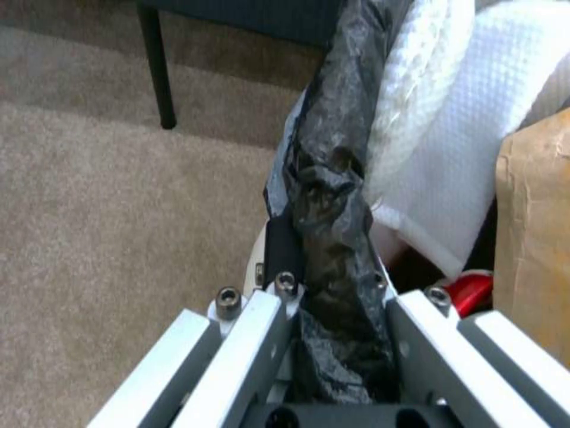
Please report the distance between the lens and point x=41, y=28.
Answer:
about 52.1 cm
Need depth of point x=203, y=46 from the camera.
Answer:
about 58.2 cm
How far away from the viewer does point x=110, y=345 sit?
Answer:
about 36.4 cm
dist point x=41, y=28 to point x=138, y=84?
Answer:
about 19.5 cm
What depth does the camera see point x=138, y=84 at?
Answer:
about 51.9 cm
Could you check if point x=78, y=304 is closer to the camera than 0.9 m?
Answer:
yes
